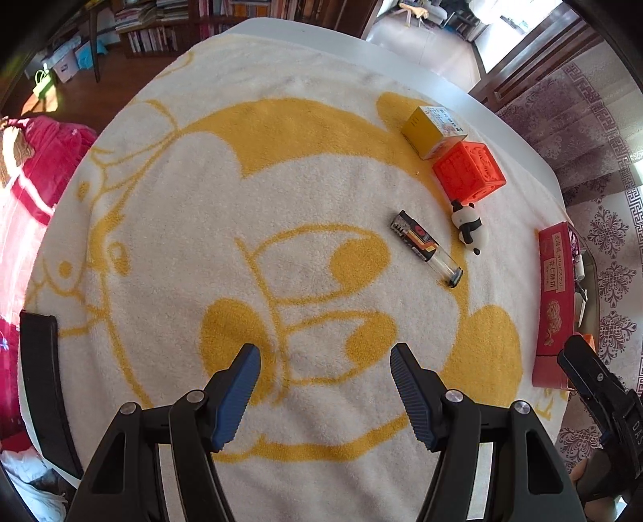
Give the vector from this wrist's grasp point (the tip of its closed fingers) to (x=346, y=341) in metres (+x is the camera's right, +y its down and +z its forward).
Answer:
(0.016, 0.008, 0.048)

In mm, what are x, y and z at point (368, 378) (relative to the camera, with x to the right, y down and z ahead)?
(32, 72, 175)

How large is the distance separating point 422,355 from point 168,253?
0.22 metres

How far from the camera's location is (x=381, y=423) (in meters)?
0.17

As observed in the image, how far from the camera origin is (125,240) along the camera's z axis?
149 mm

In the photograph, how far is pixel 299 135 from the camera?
20.2 centimetres

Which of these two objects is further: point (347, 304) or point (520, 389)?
point (520, 389)

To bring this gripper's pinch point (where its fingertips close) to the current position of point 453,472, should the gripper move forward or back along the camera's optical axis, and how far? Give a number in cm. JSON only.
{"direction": "back", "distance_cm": 8.8}

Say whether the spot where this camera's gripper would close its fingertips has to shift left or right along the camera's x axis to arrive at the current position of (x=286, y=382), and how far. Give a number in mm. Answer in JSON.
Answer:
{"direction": "left", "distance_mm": 27}

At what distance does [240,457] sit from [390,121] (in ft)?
1.17

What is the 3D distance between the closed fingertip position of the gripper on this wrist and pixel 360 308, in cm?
6.3

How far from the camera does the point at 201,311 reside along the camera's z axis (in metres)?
0.16

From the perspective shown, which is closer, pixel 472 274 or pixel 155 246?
pixel 155 246

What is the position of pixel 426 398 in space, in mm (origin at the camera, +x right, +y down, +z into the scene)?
(36, 41, 75)

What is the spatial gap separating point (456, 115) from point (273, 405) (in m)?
0.43

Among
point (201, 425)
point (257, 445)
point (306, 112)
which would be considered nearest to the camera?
point (201, 425)

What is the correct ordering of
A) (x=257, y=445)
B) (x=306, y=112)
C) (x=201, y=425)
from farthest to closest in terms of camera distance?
(x=306, y=112), (x=257, y=445), (x=201, y=425)

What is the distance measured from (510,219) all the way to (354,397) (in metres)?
0.30

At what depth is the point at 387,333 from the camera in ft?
0.61

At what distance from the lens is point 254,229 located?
0.18 m

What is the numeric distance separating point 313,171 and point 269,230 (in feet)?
0.22

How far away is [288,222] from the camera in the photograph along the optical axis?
0.18 metres

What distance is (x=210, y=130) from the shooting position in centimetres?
18.2

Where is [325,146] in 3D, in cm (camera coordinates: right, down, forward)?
(0.0, -12.7, 20.6)

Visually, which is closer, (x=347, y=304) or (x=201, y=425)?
(x=201, y=425)

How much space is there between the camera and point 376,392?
0.17 metres

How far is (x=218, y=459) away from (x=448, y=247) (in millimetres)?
272
